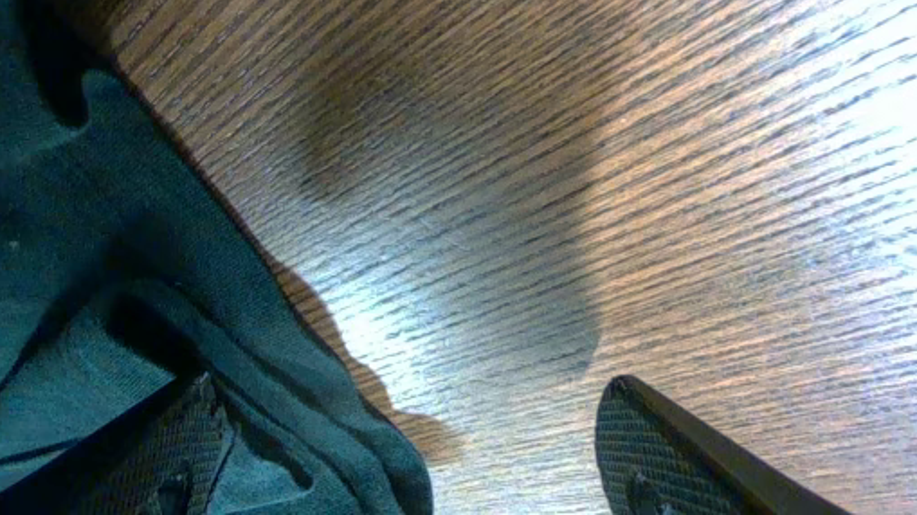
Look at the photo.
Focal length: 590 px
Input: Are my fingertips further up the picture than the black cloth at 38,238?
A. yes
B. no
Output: B
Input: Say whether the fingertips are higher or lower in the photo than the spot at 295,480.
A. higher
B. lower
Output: A
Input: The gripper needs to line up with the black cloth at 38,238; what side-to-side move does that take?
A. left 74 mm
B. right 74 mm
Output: A
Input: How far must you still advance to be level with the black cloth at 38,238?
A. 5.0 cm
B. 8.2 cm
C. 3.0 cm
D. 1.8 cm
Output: C
